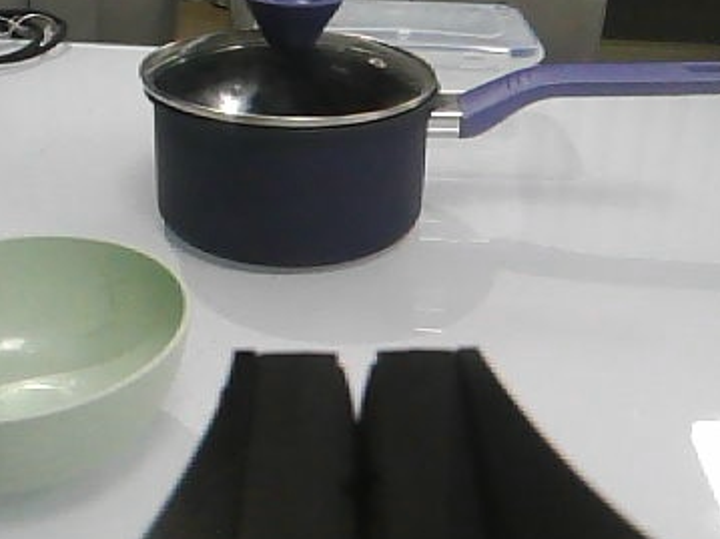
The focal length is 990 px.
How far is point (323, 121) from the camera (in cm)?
50.0
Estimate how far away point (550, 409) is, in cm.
43.6
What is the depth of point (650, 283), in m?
0.54
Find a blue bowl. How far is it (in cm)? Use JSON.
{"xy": [293, 11], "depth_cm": 53.5}
